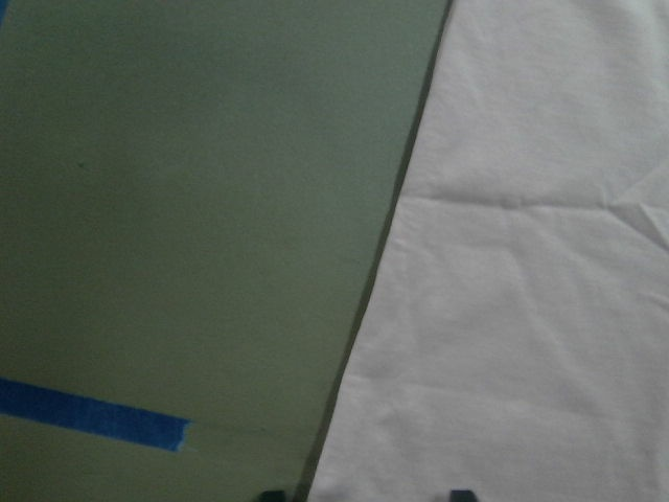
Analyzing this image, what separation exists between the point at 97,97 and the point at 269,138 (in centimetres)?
5.5

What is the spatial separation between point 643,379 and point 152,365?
0.524ft

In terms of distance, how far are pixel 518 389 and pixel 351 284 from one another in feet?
0.211

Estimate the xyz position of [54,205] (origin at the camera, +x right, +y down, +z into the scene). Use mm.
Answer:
(-86, -15, 150)

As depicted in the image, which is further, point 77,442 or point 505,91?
point 505,91

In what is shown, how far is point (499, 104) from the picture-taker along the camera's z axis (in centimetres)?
16.5

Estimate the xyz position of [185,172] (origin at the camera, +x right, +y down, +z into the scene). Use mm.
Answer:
(-47, -26, 154)

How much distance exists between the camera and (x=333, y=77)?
161 mm

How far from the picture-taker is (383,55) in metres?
0.163

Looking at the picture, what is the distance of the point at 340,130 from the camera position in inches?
6.28

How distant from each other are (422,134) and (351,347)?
7.4 cm

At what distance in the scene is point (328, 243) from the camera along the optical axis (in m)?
0.156

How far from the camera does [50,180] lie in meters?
0.150

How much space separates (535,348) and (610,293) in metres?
0.033

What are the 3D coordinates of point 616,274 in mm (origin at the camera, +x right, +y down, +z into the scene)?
(95, 7, 164)

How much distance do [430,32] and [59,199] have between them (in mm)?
132

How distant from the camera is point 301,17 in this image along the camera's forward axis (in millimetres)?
161

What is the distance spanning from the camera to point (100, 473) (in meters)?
0.145

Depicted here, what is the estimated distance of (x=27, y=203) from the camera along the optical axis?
0.149 metres
